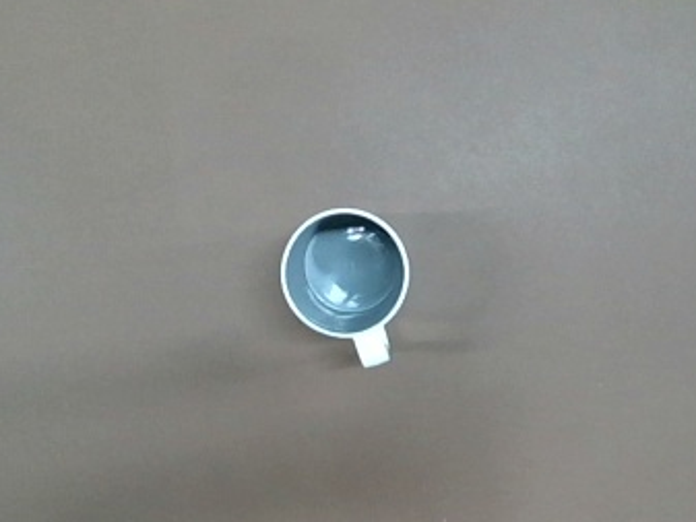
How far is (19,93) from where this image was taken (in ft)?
2.019

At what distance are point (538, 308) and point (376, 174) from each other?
0.157 metres

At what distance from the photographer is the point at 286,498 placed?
0.621 m

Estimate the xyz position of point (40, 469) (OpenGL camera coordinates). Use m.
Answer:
(-0.243, -0.166, -0.633)

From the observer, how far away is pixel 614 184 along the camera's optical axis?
588 mm

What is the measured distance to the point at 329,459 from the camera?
0.616 m

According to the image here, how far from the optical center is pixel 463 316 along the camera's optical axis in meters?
0.602

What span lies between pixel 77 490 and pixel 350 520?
218 mm

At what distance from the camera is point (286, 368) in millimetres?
615

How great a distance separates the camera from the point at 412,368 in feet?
1.993

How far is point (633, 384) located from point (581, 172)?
167mm

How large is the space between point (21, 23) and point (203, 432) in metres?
0.328

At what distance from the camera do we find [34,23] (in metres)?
0.611

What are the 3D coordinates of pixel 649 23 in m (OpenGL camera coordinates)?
(0.217, 0.170, -0.580)

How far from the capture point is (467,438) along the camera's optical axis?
607mm

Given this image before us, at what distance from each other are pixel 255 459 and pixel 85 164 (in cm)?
25.6

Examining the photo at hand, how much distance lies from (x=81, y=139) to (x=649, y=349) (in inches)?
17.87

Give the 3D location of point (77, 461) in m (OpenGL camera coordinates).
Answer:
(-0.213, -0.159, -0.631)
